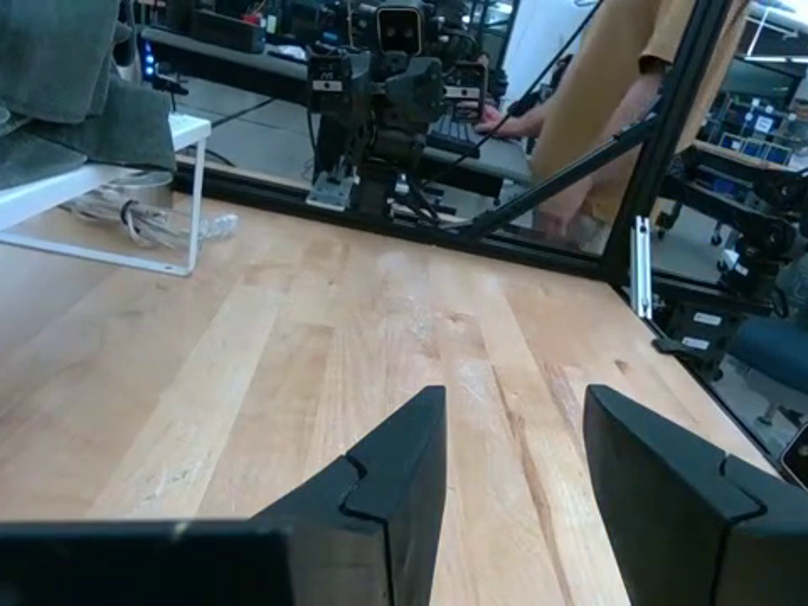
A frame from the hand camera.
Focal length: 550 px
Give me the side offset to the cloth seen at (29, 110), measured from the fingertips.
Left: 19.6 cm
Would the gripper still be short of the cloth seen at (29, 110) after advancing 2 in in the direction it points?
Yep
